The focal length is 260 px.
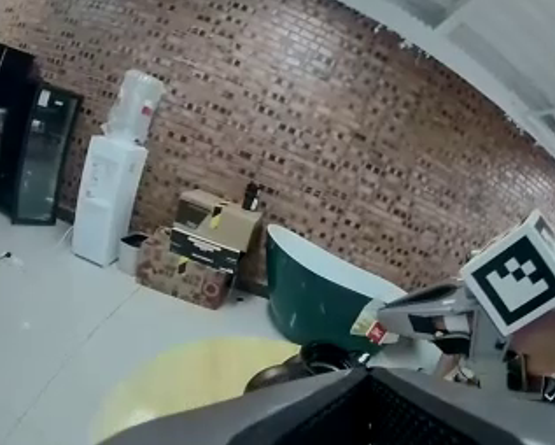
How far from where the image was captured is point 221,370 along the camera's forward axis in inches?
19.81

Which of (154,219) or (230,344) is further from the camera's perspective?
(154,219)

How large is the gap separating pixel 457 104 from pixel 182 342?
2.665 metres

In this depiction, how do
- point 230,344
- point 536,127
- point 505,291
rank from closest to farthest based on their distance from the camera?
point 505,291 < point 230,344 < point 536,127

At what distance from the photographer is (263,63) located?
6.255 feet

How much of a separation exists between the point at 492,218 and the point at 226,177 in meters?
2.398

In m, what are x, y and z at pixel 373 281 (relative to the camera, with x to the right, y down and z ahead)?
(0.761, 0.480, 2.012)

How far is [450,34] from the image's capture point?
1.697 metres

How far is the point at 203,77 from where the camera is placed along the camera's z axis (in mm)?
1960

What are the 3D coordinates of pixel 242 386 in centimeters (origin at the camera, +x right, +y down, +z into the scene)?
(-8.4, 30.7, 47.4)

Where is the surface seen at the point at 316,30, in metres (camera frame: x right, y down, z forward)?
(0.193, -1.460, 1.821)

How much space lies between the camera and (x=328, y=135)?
1959 millimetres

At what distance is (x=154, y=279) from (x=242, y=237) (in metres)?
0.682

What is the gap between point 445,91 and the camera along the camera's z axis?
1797 millimetres

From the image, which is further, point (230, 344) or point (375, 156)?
point (375, 156)

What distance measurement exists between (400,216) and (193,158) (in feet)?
5.532

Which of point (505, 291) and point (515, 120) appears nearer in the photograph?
point (505, 291)

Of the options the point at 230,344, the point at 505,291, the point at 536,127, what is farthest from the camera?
the point at 536,127

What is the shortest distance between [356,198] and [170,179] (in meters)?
1.439

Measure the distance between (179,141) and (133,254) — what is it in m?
0.867

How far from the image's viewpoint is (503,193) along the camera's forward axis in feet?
6.185

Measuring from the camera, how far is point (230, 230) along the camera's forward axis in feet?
5.848

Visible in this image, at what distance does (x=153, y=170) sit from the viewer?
2119 millimetres
